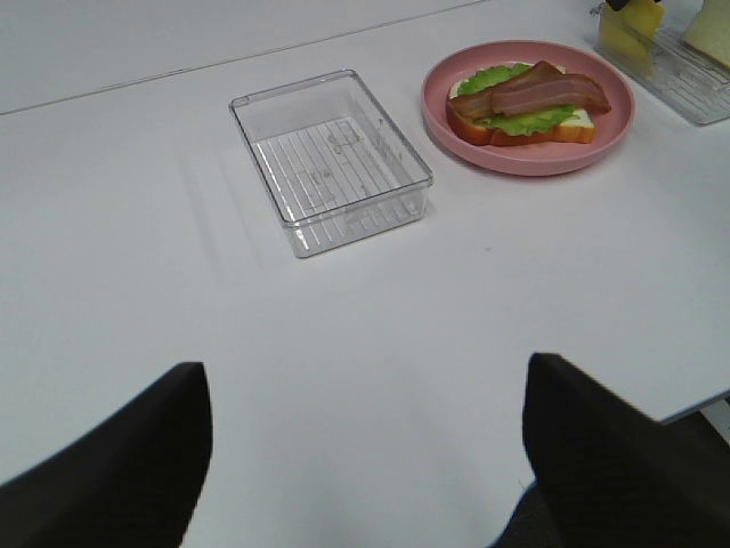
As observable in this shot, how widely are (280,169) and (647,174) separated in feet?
1.151

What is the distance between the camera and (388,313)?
0.438 m

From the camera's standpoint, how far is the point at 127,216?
520 mm

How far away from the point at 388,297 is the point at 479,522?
17.3 cm

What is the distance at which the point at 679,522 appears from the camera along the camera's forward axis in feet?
0.223

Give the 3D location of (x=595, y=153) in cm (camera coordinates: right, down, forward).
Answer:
(21.2, -8.7, 51.7)

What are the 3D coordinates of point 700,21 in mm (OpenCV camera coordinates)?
(386, -260, 649)

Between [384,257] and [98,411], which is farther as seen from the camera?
[384,257]

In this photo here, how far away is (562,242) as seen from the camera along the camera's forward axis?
1.577ft

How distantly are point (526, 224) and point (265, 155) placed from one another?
10.42 inches

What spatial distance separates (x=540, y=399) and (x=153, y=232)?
1.487 ft

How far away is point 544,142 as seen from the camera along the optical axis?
0.559m

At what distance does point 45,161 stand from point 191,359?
11.91 inches

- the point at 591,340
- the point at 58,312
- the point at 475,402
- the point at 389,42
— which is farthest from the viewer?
the point at 389,42

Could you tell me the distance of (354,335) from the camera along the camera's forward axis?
0.426 meters

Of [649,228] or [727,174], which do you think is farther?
[727,174]

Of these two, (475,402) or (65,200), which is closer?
(475,402)

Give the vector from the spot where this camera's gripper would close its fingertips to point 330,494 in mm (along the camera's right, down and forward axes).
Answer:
(-20, 120, 229)

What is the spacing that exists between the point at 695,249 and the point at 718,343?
92 mm

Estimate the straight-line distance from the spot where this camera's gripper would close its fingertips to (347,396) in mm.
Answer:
281

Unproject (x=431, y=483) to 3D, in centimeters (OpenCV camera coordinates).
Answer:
(4.3, 14.6, 35.2)

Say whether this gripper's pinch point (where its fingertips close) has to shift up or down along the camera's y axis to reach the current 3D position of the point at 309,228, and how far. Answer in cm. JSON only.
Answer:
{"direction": "up", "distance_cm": 4.8}

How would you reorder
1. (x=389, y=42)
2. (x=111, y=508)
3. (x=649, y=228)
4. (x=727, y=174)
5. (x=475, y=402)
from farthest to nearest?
(x=389, y=42), (x=727, y=174), (x=649, y=228), (x=475, y=402), (x=111, y=508)

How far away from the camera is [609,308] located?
435mm

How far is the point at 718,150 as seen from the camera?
0.555 metres

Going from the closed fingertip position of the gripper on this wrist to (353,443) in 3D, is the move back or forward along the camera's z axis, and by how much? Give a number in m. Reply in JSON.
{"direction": "forward", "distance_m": 0.250}

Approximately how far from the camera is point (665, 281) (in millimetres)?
451
